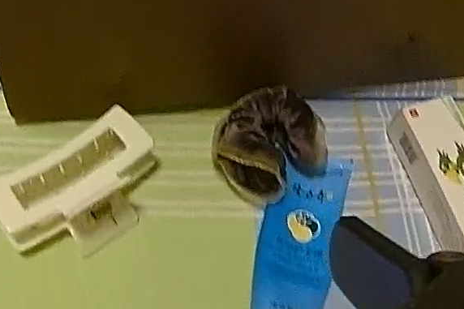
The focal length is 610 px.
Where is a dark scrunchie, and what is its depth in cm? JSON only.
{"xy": [265, 143], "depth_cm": 29.5}
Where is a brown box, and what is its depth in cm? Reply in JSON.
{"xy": [285, 16], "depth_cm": 28.5}
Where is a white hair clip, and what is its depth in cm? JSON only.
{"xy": [74, 178], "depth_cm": 29.1}
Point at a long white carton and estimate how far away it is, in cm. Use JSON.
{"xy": [463, 187], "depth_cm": 29.9}
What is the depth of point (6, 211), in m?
0.28
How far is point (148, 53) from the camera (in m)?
0.29
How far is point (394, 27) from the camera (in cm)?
30.6
